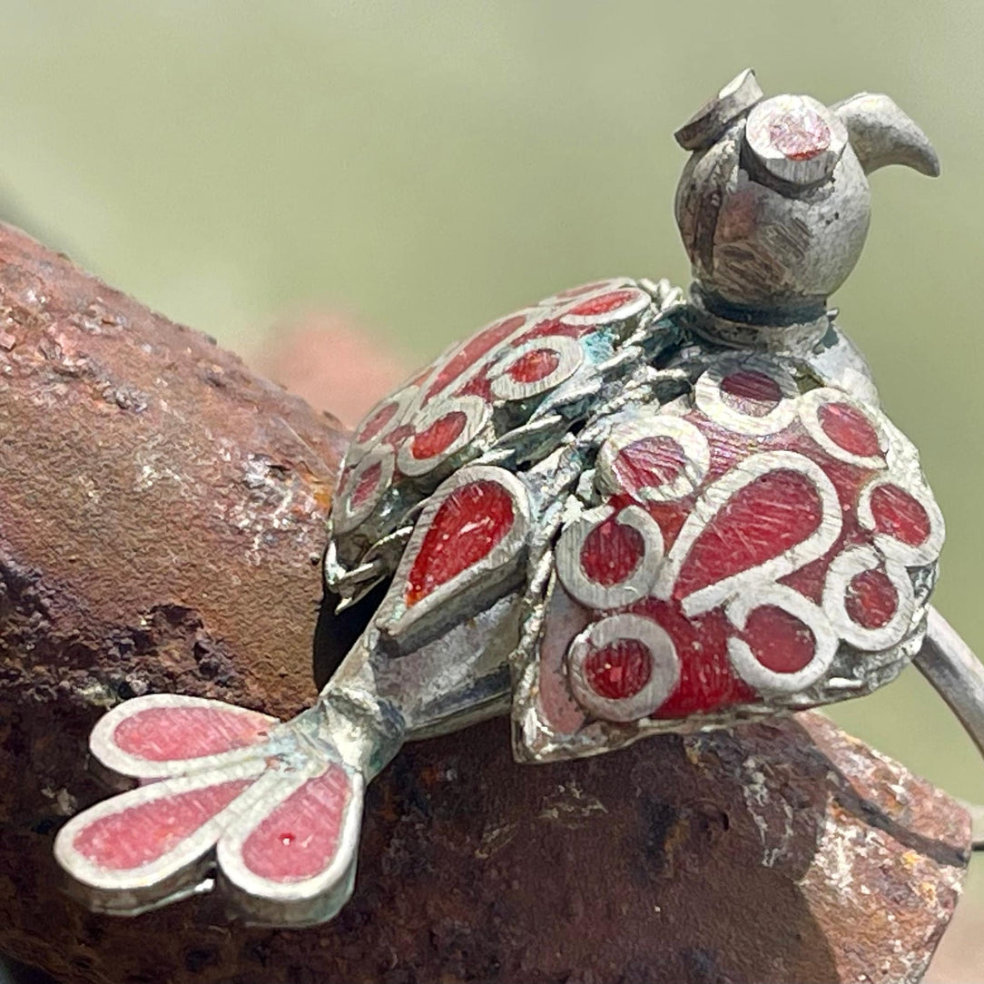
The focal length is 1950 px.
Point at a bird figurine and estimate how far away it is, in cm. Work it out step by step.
Location: (586, 544)
Opposite edges: (101, 910), (934, 170)
Apparent size = √((934 - 101)² + (910 - 170)²) = 1114 px
True size ≈ 3.7 cm
Distance = focal length × true size / apparent size = 1950 × 3.7 / 1114 = 6.5 cm
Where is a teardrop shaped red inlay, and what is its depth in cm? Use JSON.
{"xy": [152, 825], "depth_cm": 5.9}
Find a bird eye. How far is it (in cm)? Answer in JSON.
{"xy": [795, 138], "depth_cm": 6.4}
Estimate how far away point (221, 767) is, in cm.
6.1
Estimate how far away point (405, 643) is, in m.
0.064
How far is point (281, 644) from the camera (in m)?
0.070
